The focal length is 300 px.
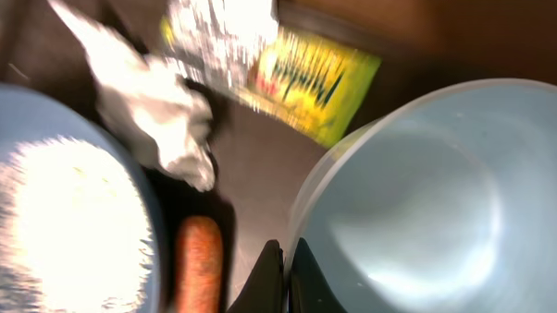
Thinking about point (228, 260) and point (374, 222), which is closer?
point (374, 222)

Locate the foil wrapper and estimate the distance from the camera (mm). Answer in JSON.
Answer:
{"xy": [289, 65], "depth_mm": 185}

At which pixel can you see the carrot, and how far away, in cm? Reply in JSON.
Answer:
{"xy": [198, 266], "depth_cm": 17.2}

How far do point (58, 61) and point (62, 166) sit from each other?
0.252 feet

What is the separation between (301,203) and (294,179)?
16 mm

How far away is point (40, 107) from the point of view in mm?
167

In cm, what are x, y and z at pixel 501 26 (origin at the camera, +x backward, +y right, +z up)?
(-18.2, 13.6, 8.0)

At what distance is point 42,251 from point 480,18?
1.080ft

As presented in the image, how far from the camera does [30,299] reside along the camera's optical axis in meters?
0.21

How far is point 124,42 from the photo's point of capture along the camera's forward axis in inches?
7.63

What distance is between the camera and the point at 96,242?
203 mm

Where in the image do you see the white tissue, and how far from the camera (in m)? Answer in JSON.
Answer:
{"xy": [159, 114], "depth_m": 0.176}

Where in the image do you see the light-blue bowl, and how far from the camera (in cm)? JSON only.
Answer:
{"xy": [418, 202], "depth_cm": 12.9}

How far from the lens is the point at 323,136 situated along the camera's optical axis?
184 millimetres

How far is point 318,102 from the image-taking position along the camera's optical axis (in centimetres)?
18.4

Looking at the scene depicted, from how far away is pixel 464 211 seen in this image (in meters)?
0.13

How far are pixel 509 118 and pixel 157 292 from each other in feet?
0.59

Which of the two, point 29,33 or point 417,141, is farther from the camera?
point 29,33

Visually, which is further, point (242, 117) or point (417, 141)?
point (242, 117)

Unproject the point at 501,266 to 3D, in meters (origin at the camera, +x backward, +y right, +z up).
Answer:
(-0.126, 0.094, -0.046)

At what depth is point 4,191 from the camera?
0.698 feet
